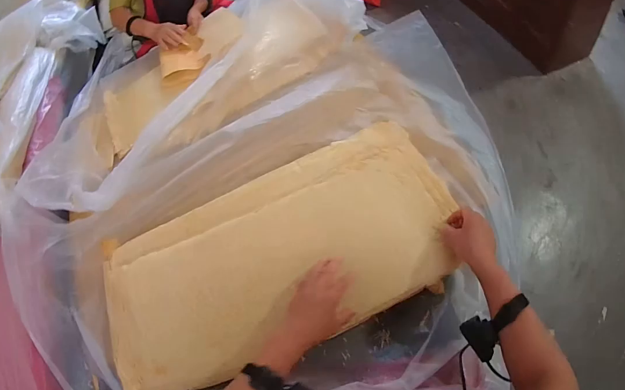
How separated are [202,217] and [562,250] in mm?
1235

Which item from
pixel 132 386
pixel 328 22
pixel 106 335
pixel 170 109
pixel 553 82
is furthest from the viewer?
pixel 553 82

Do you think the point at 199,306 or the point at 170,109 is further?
the point at 170,109

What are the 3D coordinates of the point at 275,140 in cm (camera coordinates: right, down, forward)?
(-8.8, -13.0, 83.6)

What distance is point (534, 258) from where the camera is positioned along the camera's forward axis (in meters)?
1.10

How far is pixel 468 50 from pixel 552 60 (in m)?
0.48

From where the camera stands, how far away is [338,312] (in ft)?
1.70

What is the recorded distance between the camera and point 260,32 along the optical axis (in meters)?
0.90

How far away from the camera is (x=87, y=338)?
628 mm

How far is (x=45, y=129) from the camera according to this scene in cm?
87.6

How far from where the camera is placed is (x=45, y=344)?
55.3cm

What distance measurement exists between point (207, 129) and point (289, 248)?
1.342 feet

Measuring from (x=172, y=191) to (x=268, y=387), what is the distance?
0.52m

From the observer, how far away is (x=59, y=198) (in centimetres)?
66.9

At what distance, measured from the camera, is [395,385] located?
48.2 cm

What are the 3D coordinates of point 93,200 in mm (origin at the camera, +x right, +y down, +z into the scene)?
(-507, 19, 712)

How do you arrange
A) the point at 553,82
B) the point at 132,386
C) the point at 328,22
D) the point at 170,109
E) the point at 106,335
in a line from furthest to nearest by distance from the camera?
the point at 553,82 → the point at 328,22 → the point at 170,109 → the point at 106,335 → the point at 132,386

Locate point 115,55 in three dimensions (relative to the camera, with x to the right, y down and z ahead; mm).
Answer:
(-777, -544, 1168)

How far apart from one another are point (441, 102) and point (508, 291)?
51.4 cm

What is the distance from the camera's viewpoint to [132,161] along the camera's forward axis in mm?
754

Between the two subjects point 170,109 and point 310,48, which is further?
point 310,48

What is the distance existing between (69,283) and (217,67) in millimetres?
652

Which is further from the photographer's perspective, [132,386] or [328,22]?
[328,22]
